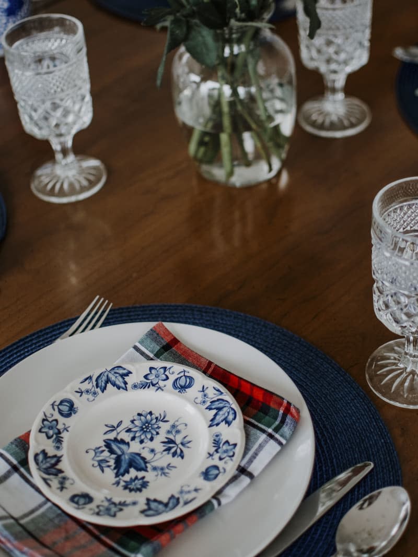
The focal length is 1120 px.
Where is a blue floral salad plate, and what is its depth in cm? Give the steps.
Pixel: (135, 443)
Edges: (30, 463), (242, 425)
Apparent size = sqrt((242 - 30)^2 + (463 - 425)^2) = 215 px
True size ≈ 16.7 cm
Distance = focal length * true size / apparent size = 1120 * 16.7 / 215 = 87.0 cm
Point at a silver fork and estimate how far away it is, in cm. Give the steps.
Pixel: (89, 318)
Edges: (55, 341), (108, 302)
Apparent size = sqrt((108 - 55)^2 + (341 - 302)^2) = 66 px
True size ≈ 6.0 cm
Distance = focal length * true size / apparent size = 1120 * 6.0 / 66 = 101.8 cm
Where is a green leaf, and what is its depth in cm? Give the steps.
Pixel: (172, 42)
Edges: (157, 85), (182, 17)
Apparent size = sqrt((182 - 157)^2 + (85 - 17)^2) = 72 px
True size ≈ 7.0 cm
Distance = focal length * true size / apparent size = 1120 * 7.0 / 72 = 108.9 cm
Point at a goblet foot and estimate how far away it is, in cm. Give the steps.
Pixel: (68, 180)
Edges: (31, 188), (106, 173)
Apparent size = sqrt((106 - 31)^2 + (188 - 173)^2) = 76 px
True size ≈ 8.3 cm
Distance = focal length * true size / apparent size = 1120 * 8.3 / 76 = 122.3 cm
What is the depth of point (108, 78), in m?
1.380
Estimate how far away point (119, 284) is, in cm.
107.6
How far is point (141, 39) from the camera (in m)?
1.447
